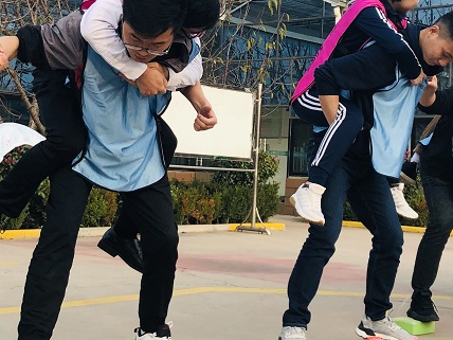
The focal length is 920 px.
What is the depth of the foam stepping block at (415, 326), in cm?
470.7
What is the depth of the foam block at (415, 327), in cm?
470.7
